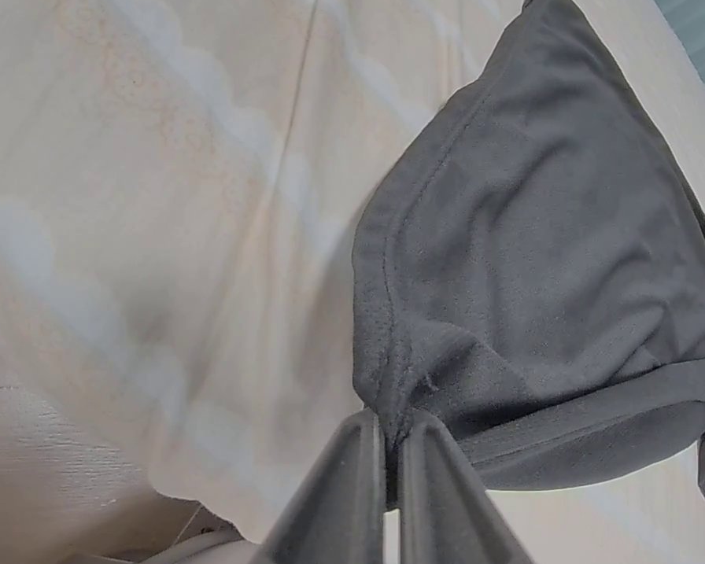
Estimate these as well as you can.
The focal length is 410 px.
**How do the spot at pixel <46, 234> and the spot at pixel <658, 49> compare, which is closer to the camera? Reply in plain English.**
Looking at the spot at pixel <46, 234> and the spot at pixel <658, 49>, what sits nearer the lens is the spot at pixel <46, 234>.

**From where the camera sits, does the spot at pixel <107, 101> lie nearer than the spot at pixel <464, 143>? Answer yes or no.**
Yes.

**Guess how far the spot at pixel <695, 280> is from the lens. Report lengths in m. Reply in plain English.**
From the viewpoint of this photo, the spot at pixel <695, 280> is 0.324 metres away.

**What depth does the camera see the spot at pixel <251, 348> at, in m? Reply in plain English.**
Judging by eye, the spot at pixel <251, 348> is 0.122 metres from the camera.

**If I'm looking through this camera, how far away is the spot at pixel <340, 108>, in m? Reply in plain English.**
In camera coordinates, the spot at pixel <340, 108> has a depth of 0.150 metres.

**Measure how far the spot at pixel <107, 101> and the spot at pixel <251, 348> are from each other. Report lengths in m. Reply in plain English.**
The direct distance between the spot at pixel <107, 101> and the spot at pixel <251, 348> works out to 0.087 metres.

**Kindly provide the distance between the spot at pixel <340, 108> and the spot at pixel <464, 143>. Report lengths in m. Reply in plain English.**
A straight line from the spot at pixel <340, 108> to the spot at pixel <464, 143> would be 0.066 metres long.

